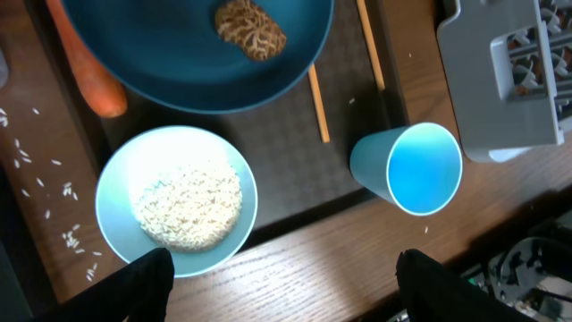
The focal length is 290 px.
Q1. If you were aiming the camera, would you swing it right or left to put the orange carrot dead centre?
1) left
2) right
A1. 1)

Q2. Pushed sideways the long way to the frame's border, which border does the orange carrot hit, left or right?
1) left
2) right
A2. 2)

